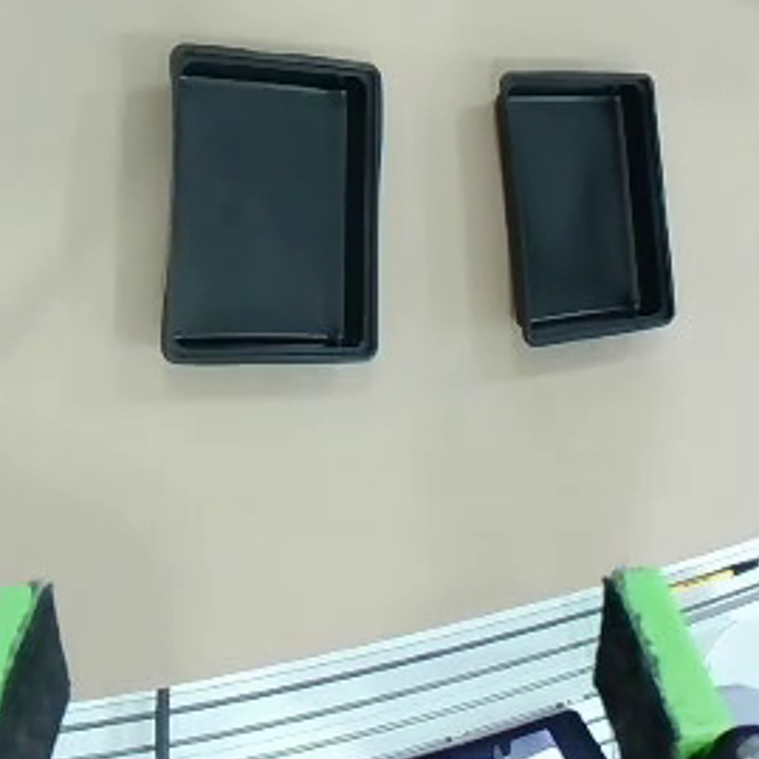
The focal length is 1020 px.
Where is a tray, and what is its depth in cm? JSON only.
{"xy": [277, 131], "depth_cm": 64.4}
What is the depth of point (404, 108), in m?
0.680
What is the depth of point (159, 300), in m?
0.617
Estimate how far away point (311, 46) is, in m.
0.653
